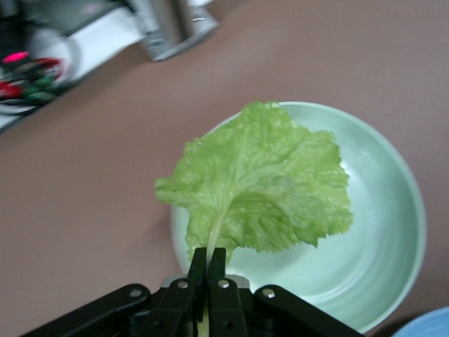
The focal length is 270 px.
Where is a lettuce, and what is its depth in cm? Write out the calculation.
Pixel: (261, 182)
Edge pixels: (189, 220), (338, 147)
Span in the image = √((338 − 189)² + (220 − 147)²) = 166 px
Real span ≈ 11.8 cm
Distance from the camera = focal length × real span / span in the image = 270 × 11.8 / 166 = 19.2 cm
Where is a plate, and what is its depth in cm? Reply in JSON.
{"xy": [360, 272], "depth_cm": 21.2}
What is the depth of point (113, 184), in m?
0.269
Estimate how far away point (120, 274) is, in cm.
24.2
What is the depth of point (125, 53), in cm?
32.0
